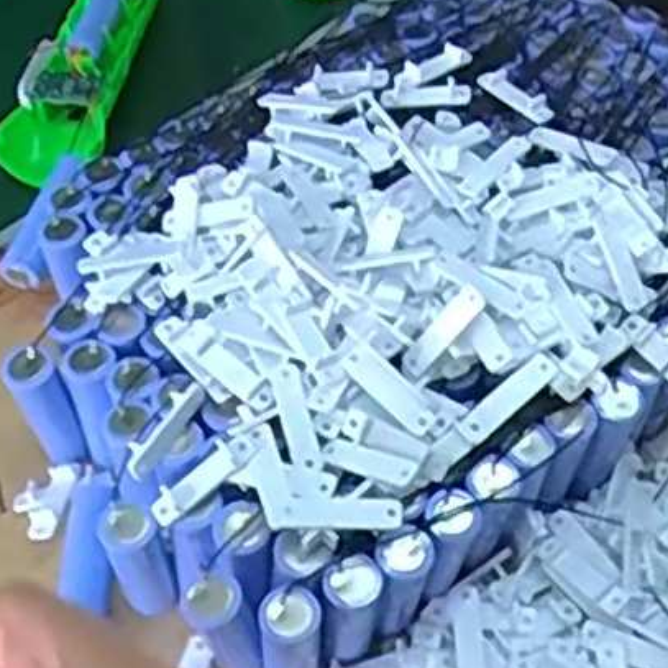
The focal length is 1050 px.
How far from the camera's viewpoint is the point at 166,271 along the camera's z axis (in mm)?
390

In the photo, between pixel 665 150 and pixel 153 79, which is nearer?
pixel 665 150

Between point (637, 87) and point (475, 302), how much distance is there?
176 mm

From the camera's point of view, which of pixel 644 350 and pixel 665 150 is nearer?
pixel 644 350

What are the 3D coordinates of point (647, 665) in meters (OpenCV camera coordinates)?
(0.105, 0.111, 0.350)

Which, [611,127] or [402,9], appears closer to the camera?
[611,127]

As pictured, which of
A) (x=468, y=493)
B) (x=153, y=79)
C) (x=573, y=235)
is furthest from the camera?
(x=153, y=79)

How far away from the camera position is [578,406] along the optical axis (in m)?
0.358

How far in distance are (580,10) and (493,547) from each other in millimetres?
268

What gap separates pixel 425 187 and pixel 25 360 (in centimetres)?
16.0

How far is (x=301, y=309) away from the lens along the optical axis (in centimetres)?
35.8

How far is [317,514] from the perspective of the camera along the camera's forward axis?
1.064 feet

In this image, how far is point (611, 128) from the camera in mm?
438

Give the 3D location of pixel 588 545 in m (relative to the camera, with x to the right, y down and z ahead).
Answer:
(0.091, 0.075, 0.372)

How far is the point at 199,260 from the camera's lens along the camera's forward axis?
38.8 centimetres

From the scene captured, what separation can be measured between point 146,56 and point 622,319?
85.3cm

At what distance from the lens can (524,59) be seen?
47.6cm

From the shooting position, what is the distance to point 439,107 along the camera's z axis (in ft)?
1.435

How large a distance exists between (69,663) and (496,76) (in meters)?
0.312

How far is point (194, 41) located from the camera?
1.075 metres

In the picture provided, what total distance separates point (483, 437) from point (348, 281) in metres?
0.071

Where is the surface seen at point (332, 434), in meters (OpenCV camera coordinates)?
(0.000, 0.033, 0.348)

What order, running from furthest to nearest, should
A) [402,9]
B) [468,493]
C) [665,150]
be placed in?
[402,9]
[665,150]
[468,493]
